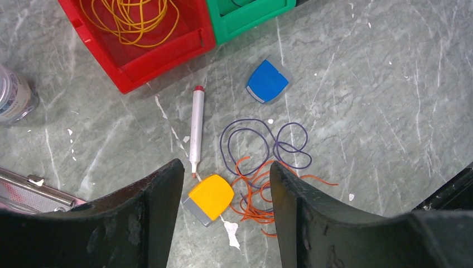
gripper advance to level with the small jar at (18, 97): 4 inches.
fingertip-to-small jar at (18, 97) lateral offset: 8 inches to the left.
jaw tip to the white marker at (197, 101) distance: 6 inches.
estimated depth of the green bin at (233, 19): 11 inches.
